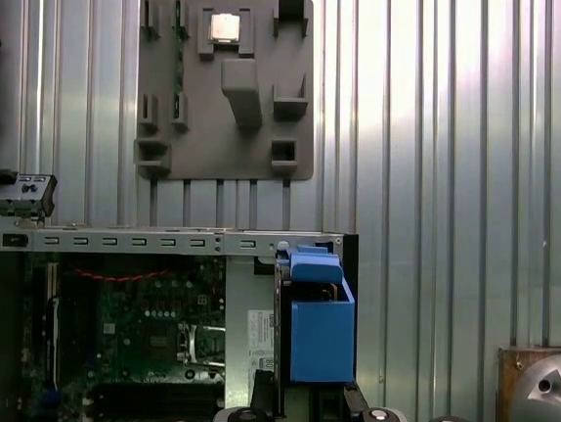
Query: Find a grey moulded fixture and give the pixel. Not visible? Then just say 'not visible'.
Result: (225, 87)
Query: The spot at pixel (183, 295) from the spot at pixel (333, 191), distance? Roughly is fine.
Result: 8 inches
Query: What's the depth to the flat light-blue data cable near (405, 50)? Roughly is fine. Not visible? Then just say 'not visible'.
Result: not visible
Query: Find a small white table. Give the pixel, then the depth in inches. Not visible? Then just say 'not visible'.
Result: not visible
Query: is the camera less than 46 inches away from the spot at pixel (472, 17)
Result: Yes
